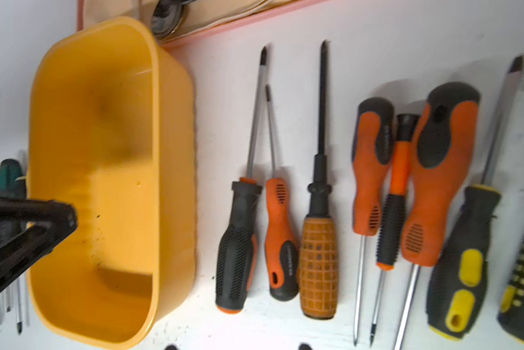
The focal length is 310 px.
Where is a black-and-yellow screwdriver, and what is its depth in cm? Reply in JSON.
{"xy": [458, 280], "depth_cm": 17.4}
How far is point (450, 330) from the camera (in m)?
0.174
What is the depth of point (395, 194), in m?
0.198
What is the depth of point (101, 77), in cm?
31.9
